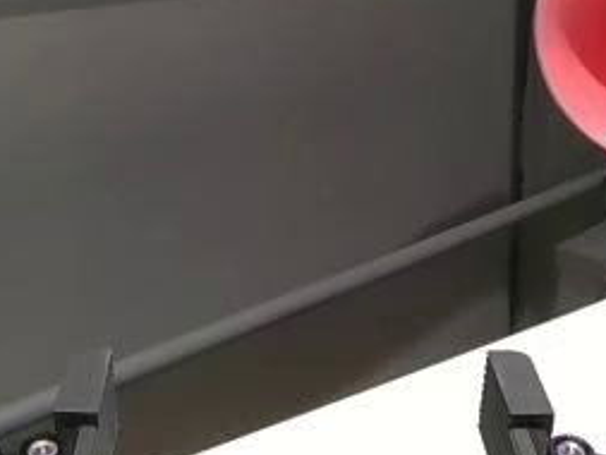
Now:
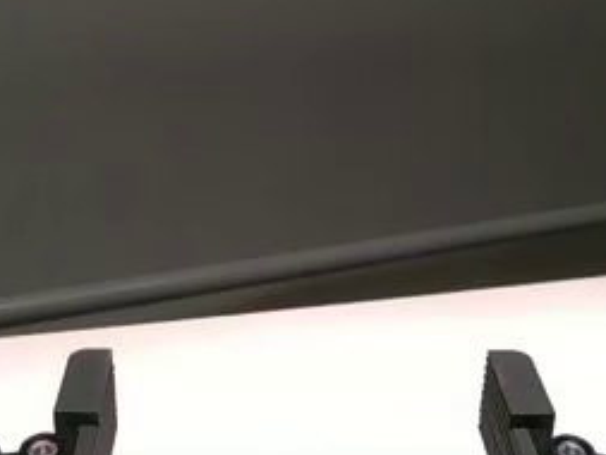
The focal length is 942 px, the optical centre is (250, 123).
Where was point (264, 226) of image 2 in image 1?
[59, 347]
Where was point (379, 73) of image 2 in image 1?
[154, 170]
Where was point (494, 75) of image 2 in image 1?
[267, 151]
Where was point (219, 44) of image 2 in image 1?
out of view
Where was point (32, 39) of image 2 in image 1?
out of view
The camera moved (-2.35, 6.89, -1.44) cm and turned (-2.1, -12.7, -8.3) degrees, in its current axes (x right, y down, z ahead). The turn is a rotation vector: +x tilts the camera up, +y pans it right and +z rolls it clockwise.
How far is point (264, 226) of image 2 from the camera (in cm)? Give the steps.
Same point in image 1: (59, 347)
Lens distortion: small
Corrected for the turn = (59, 347) rotated by (2.1, 12.7, 8.3) degrees = (244, 292)
Parallax in y = 292 - 226 = 66 px
Pixels from centre = 292 - 123 = 169 px
Depth = (focal length × move down - pixels from centre × move ahead) / parallax = (942 × 6.89 - 169 × (-1.44)) / 66 = (6490.38 - (-243.36)) / 66 = 6733.74 / 66 = 102.0 cm
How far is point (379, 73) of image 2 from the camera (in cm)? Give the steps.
Same point in image 1: (154, 170)
Lens distortion: small
Corrected for the turn = (154, 170) rotated by (2.1, 12.7, 8.3) degrees = (360, 136)
Parallax in y = 136 - 73 = 63 px
Pixels from centre = 136 - 123 = 13 px
Depth = (focal length × move down - pixels from centre × move ahead) / parallax = (942 × 6.89 - 13 × (-1.44)) / 63 = (6490.38 - (-18.72)) / 63 = 6509.1 / 63 = 103.3 cm
